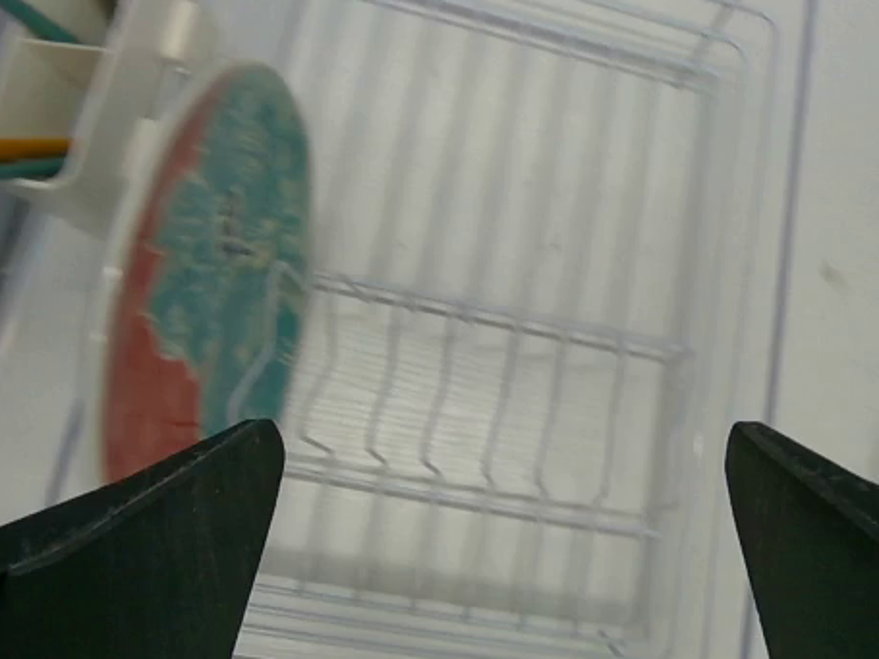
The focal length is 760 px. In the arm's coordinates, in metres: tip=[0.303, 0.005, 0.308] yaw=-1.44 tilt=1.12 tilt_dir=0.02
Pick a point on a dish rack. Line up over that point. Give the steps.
Dish rack: at (771, 259)
Going straight down, the gripper lands at: (404, 489)
Gap right in the picture ~ 0.235 m
Gap up in the picture ~ 0.155 m
Picture right, in the arm's axes = (cos(yaw), sin(yaw)) = (cos(-1.44), sin(-1.44)) = (0.130, -0.991)
Picture up, in the arm's axes = (-sin(yaw), cos(yaw)) = (0.991, 0.130)
Move = gap right * picture right + gap up * picture up = 0.235 * (0.130, -0.991) + 0.155 * (0.991, 0.130) = (0.184, -0.213) m
Goal = tip + move = (0.303, 0.005) + (0.184, -0.213) = (0.487, -0.208) m
Length of the move = sqrt(0.184**2 + (-0.213)**2) = 0.281 m
Lined up before the move (within 0.02 m)? 0.281 >= 0.02, so no
